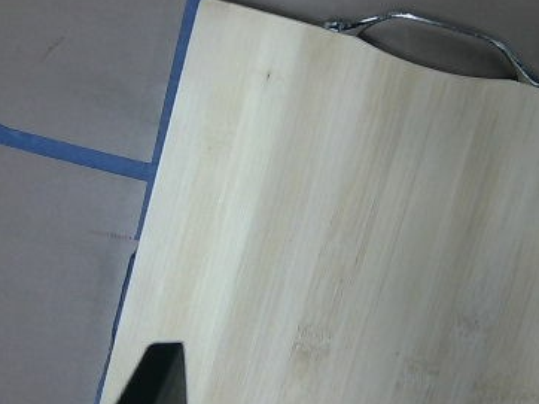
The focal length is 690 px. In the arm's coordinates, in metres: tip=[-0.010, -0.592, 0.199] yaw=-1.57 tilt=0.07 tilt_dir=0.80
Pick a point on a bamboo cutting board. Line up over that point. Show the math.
Bamboo cutting board: pixel (407, 245)
Where the gripper would land: (381, 202)
Gap right in the image ≈ 0.013 m
Gap up in the image ≈ -0.023 m
Image right, in the arm's axes = (cos(yaw), sin(yaw)) = (cos(-1.57), sin(-1.57)) = (0.001, -1.000)
Image up, in the arm's axes = (-sin(yaw), cos(yaw)) = (1.000, 0.001)
Move = gap right * image right + gap up * image up = 0.013 * (0.001, -1.000) + (-0.023) * (1.000, 0.001) = (-0.023, -0.013) m
New position = tip + move = (-0.010, -0.592) + (-0.023, -0.013) = (-0.033, -0.605) m
Length of the move = sqrt((-0.023)^2 + (-0.013)^2) = 0.026 m
Already lined up (within 0.02 m)? 0.026 >= 0.02, so no
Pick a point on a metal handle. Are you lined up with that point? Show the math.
Metal handle: pixel (463, 30)
Where the gripper would land: (381, 202)
Gap right in the image ≈ 0.044 m
Gap up in the image ≈ 0.085 m
Image right, in the arm's axes = (cos(yaw), sin(yaw)) = (cos(-1.57), sin(-1.57)) = (0.001, -1.000)
Image up, in the arm's axes = (-sin(yaw), cos(yaw)) = (1.000, 0.001)
Move = gap right * image right + gap up * image up = 0.044 * (0.001, -1.000) + 0.085 * (1.000, 0.001) = (0.085, -0.044) m
New position = tip + move = (-0.010, -0.592) + (0.085, -0.044) = (0.075, -0.636) m
Length of the move = sqrt(0.085^2 + (-0.044)^2) = 0.096 m
Lined up (within 0.02 m)? 0.096 >= 0.02, so no
